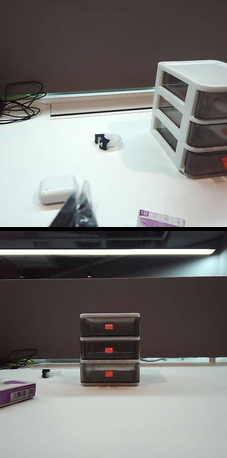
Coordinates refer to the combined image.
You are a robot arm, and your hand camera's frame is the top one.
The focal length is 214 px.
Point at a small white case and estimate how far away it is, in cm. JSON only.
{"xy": [57, 188], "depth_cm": 30.1}
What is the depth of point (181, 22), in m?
0.621
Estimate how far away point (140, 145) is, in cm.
43.8
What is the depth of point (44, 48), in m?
0.604
